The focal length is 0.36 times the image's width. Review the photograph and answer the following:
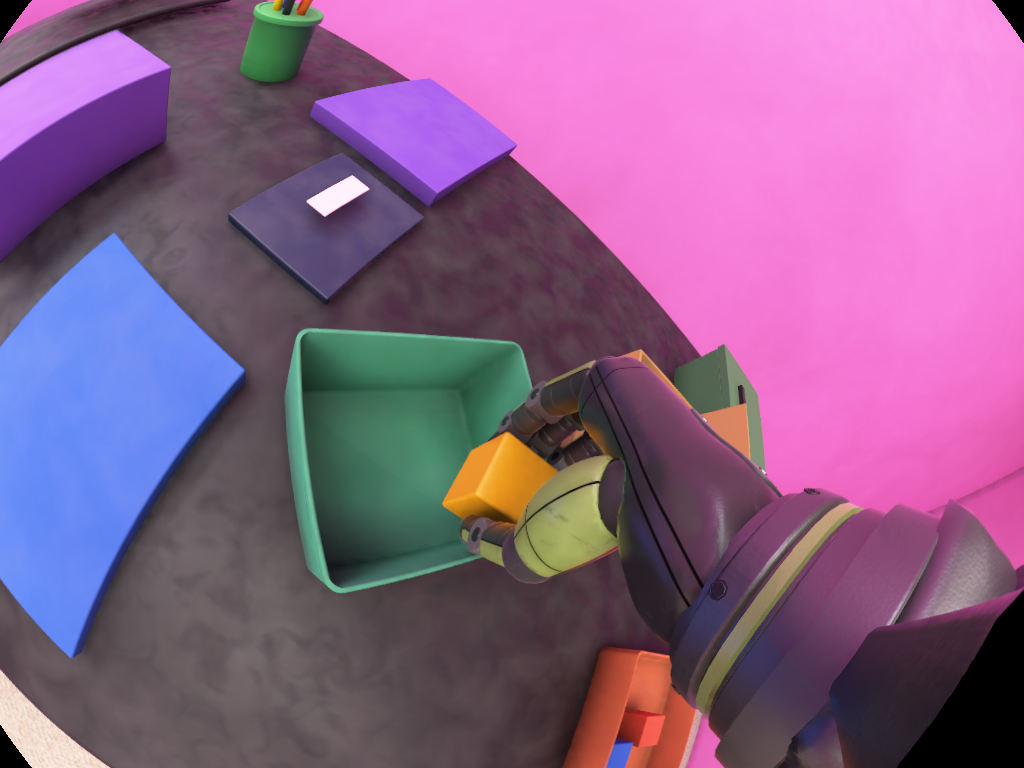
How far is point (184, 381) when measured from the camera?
171 millimetres

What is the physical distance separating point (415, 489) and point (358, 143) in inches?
15.14

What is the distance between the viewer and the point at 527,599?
0.924 ft

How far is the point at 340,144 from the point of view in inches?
13.47

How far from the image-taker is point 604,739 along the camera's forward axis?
0.216 metres

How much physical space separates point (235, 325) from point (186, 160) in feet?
0.691

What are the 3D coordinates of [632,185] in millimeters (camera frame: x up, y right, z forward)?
(466, 283, 754)

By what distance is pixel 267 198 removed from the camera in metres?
0.255

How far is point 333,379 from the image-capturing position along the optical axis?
232mm

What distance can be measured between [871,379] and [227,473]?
4.856 feet

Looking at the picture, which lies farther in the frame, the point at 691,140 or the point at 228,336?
the point at 691,140

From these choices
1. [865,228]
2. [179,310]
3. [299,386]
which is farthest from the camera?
[865,228]

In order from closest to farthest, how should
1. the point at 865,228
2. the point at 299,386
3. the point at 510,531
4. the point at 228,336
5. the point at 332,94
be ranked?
the point at 510,531 → the point at 299,386 → the point at 228,336 → the point at 332,94 → the point at 865,228

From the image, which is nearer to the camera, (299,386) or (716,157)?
(299,386)

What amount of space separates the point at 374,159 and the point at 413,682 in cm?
50.9

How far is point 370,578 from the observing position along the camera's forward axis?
0.151m

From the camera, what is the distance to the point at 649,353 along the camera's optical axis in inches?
22.42

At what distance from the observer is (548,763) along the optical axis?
0.214 meters

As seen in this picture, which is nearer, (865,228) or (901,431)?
(865,228)

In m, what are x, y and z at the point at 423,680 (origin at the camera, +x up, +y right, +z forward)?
(-0.215, -0.064, 0.203)

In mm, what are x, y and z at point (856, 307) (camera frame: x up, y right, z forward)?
(210, 946, 691)

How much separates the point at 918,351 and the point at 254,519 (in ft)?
4.961

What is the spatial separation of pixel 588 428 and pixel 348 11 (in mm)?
1177
